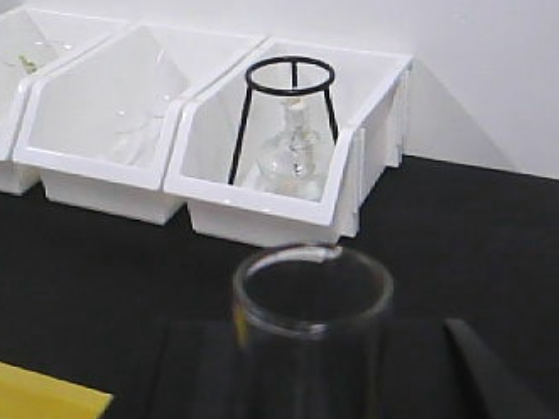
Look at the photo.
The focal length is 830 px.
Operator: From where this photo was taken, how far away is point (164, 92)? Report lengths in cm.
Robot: 93.4 cm.
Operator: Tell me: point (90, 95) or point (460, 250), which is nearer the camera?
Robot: Point (460, 250).
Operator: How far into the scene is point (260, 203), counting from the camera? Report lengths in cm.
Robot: 68.5 cm.
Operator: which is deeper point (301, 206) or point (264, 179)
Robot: Point (264, 179).
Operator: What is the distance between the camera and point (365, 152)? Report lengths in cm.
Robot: 74.4 cm.
